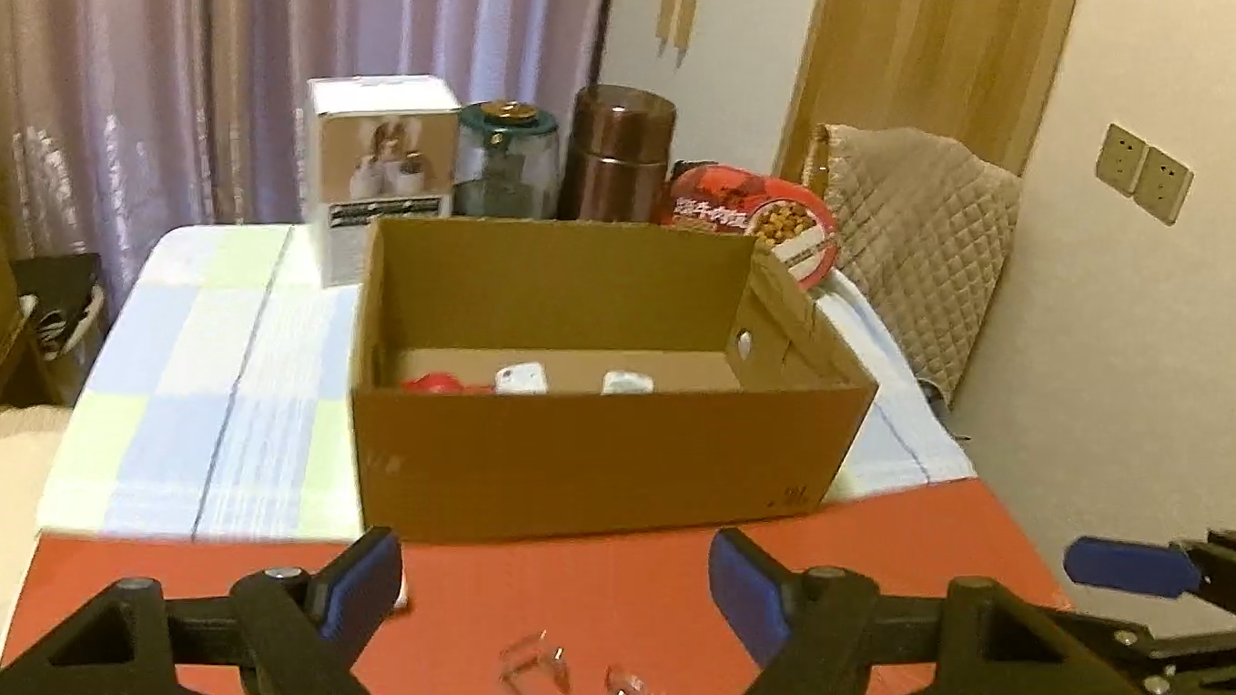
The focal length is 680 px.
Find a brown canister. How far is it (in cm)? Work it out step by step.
Pixel: (621, 156)
Edges: (568, 148), (667, 165)
Size in the image = sqrt((667 - 568)^2 + (165 - 148)^2) = 100 px
Physical size: about 10.3 cm
Distance from the camera = focal length * physical size / size in the image = 680 * 10.3 / 100 = 70.0 cm
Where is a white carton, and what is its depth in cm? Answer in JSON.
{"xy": [380, 168], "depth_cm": 58.8}
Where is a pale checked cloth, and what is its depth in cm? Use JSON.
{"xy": [211, 378], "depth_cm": 51.5}
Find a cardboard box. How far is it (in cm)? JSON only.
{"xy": [602, 453], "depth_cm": 40.0}
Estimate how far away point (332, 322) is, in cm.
59.9
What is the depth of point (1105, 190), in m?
0.75
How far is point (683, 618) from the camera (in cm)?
40.8
